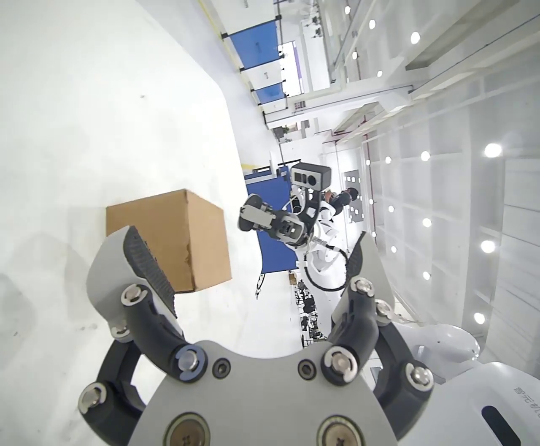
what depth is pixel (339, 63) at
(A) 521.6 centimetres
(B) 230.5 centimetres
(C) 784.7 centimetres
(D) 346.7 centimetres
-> A
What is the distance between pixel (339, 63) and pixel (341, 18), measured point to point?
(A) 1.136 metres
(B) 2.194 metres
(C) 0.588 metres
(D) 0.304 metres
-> A
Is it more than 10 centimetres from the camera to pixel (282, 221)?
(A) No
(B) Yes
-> B
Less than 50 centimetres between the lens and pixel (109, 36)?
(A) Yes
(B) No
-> A
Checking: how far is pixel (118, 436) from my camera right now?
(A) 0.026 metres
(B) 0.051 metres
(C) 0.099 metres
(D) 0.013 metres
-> B
